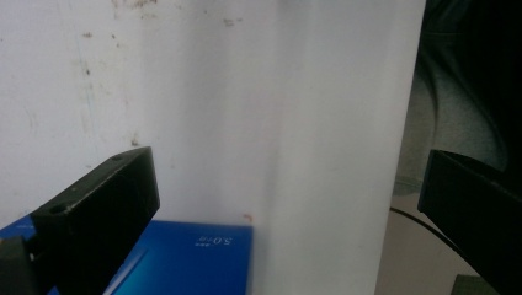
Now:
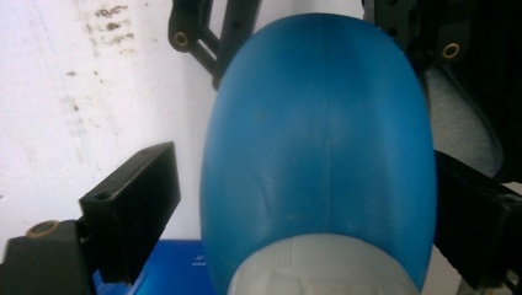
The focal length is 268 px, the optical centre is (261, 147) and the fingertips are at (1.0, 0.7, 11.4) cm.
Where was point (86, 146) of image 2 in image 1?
[93, 114]
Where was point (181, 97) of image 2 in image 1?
[199, 69]
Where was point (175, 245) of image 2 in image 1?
[171, 225]
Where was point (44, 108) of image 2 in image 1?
[54, 70]
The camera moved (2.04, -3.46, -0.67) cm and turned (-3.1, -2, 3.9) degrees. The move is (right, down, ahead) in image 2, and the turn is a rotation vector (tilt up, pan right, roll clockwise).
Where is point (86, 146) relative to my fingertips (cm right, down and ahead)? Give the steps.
Match in image 1: (93, 114)
Lens distortion: small
Without the rotation = (93, 114) rotated by (3.1, 2, -3.9) degrees = (102, 111)
Parallax in y = 111 - 146 = -35 px
Pixels from centre = 111 - 147 = -36 px
Depth = (focal length * move down - pixels from centre * move ahead) / parallax = (268 * (-3.46) - (-36) * (-0.67)) / (-35) = (-927.28 - 24.12) / (-35) = -951.4 / (-35) = 27.2 cm
Right of the camera = (x - centre x) * depth / focal length = (86 - 261) * 27.2 / 268 = -17.8 cm
Down from the camera = (y - centre y) * depth / focal length = (146 - 147) * 27.2 / 268 = -0.1 cm
From the fingertips = (right, down, depth) - fingertips = (-17.8, -0.1, 27.2) - (1.0, 0.7, 11.4) = (-18.8, -0.8, 15.8) cm
Between the fingers? no
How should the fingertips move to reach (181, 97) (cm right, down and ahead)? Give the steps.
Match in image 1: (199, 69)
Lens distortion: small
Without the rotation = (199, 69) rotated by (3.1, 2, -3.9) degrees = (202, 58)
Parallax in y = 58 - 97 = -39 px
Pixels from centre = 58 - 147 = -89 px
Depth = (focal length * move down - pixels from centre * move ahead) / parallax = (268 * (-3.46) - (-89) * (-0.67)) / (-39) = (-927.28 - 59.63) / (-39) = -986.91 / (-39) = 25.3 cm
Right of the camera = (x - centre x) * depth / focal length = (181 - 261) * 25.3 / 268 = -7.6 cm
Down from the camera = (y - centre y) * depth / focal length = (97 - 147) * 25.3 / 268 = -4.7 cm
From the fingertips = (right, down, depth) - fingertips = (-7.6, -4.7, 25.3) - (1.0, 0.7, 11.4) = (-8.6, -5.4, 13.9) cm
Between the fingers? no
